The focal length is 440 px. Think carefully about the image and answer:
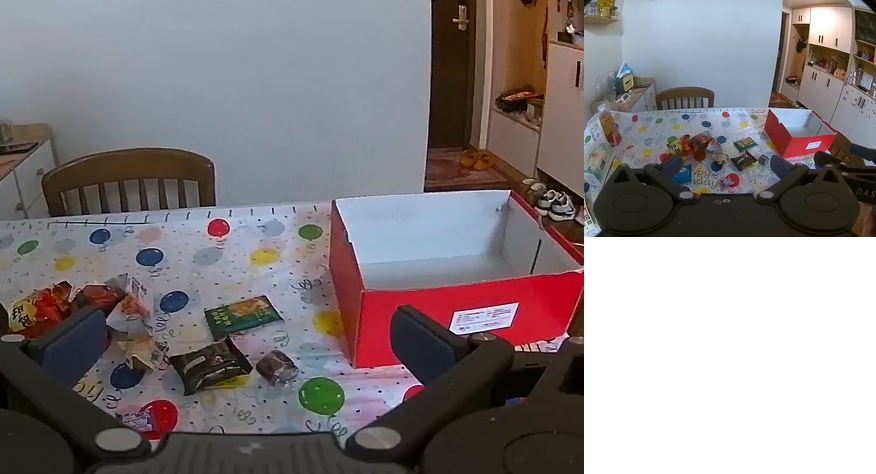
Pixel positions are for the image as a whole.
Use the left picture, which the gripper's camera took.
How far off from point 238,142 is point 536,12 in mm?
2540

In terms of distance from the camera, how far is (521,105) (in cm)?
264.3

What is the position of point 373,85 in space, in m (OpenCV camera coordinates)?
(0.269, -0.486, 1.358)

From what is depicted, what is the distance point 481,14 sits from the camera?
103.50 inches

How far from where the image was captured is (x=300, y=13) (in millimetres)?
1221

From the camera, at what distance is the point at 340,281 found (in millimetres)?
541

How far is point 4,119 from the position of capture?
1.23m

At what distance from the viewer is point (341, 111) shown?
4.566 feet

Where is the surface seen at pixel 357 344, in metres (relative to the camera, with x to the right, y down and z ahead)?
(0.068, 0.110, 0.439)

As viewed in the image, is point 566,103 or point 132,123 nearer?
point 132,123

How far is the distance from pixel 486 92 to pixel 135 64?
2.52 m

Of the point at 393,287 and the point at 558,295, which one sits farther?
the point at 393,287

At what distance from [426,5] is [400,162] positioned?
550 millimetres

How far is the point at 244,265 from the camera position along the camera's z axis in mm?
639

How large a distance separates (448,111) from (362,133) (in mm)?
1918

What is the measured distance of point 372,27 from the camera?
126.7cm

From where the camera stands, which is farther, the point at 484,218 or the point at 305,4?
the point at 305,4
